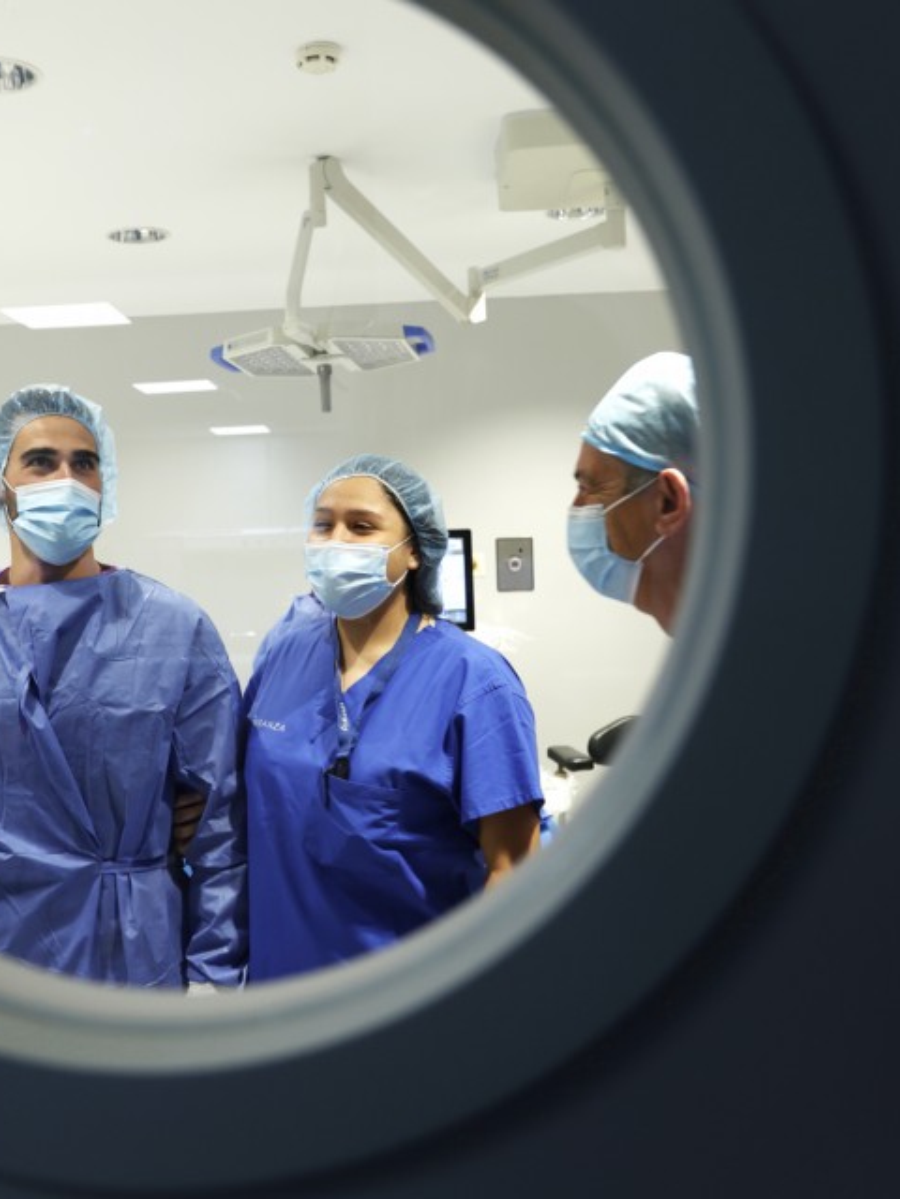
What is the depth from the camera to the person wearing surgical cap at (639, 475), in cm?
112.8
